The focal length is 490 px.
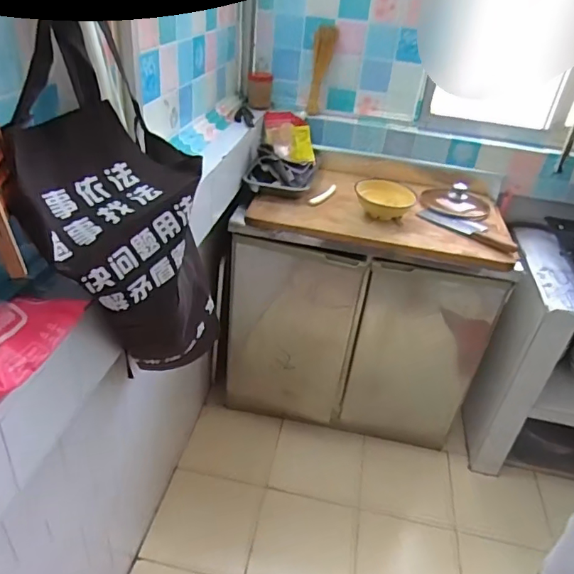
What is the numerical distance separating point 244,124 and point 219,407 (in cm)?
98.1

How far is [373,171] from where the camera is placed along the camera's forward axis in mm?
1646

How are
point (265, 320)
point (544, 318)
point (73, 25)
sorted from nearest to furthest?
point (73, 25) < point (544, 318) < point (265, 320)

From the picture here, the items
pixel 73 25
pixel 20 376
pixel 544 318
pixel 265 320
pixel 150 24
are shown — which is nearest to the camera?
pixel 20 376

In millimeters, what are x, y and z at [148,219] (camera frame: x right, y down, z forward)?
(-181, -87, 640)

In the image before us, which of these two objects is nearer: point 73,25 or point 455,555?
point 73,25

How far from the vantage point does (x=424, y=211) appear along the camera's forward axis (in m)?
1.467

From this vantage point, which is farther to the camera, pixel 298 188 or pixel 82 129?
pixel 298 188

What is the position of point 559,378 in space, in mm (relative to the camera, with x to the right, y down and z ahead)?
(890, 301, 1609)

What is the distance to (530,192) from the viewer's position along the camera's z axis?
166.8cm

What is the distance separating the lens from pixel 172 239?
0.662 m

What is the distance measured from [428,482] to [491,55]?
1.497m

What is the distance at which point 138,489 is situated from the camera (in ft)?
4.339

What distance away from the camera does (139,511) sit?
1362mm

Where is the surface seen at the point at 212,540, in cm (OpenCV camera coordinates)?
(-21.7, 73.6, 142.8)

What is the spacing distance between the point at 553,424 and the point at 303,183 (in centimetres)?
106.8

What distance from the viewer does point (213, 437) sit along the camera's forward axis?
167.0 centimetres

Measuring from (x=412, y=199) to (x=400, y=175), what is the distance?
26.9 centimetres

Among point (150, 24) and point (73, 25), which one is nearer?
point (73, 25)

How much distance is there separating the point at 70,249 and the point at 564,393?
1.477 metres

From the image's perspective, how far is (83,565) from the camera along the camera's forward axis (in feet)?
3.316

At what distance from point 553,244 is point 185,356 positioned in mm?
1286

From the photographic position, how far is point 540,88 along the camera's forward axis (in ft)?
5.315
